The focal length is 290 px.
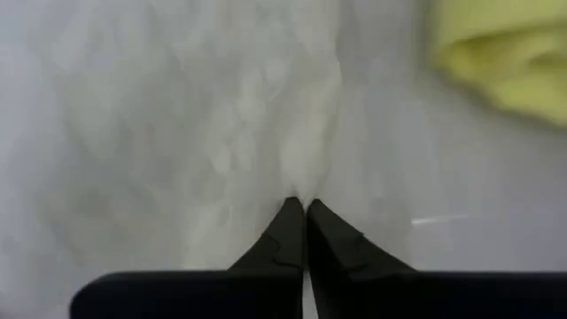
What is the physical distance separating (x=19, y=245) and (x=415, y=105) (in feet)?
0.82

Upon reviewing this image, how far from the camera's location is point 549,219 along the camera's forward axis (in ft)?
0.54

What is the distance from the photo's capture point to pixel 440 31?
0.16 metres

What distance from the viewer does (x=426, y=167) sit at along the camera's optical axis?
0.17m

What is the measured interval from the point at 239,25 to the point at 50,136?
0.14 m

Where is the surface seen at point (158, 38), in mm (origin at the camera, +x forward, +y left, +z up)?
(180, 81, 78)

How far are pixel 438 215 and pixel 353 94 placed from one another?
0.09 meters

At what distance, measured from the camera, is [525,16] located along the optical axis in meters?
0.14

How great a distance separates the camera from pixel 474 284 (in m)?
0.04

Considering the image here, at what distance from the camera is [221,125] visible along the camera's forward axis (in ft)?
0.57

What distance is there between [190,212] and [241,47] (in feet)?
0.35

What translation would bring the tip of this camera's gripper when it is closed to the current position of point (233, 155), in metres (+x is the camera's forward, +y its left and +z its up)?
(0.060, 0.041, 0.023)

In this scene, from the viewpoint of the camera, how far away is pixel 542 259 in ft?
0.53

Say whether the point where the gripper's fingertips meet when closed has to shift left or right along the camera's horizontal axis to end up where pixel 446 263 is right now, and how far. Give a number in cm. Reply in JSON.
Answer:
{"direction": "right", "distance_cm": 8.2}

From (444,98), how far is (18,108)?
261mm

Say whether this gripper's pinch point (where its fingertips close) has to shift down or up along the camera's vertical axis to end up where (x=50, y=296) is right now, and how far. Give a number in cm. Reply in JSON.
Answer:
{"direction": "down", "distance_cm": 5.9}

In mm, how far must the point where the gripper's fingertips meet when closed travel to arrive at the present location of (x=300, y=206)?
16

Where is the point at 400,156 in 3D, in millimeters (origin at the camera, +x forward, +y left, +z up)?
(172, -68, 3)

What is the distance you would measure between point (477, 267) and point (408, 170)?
0.217 feet

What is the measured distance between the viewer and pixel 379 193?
0.553 feet

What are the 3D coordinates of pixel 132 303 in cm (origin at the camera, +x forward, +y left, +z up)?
(3.6, 1.9, -1.8)

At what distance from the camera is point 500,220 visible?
16.5 cm
